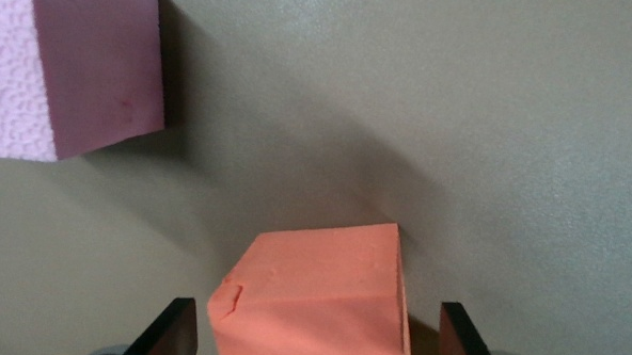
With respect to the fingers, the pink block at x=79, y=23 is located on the left.
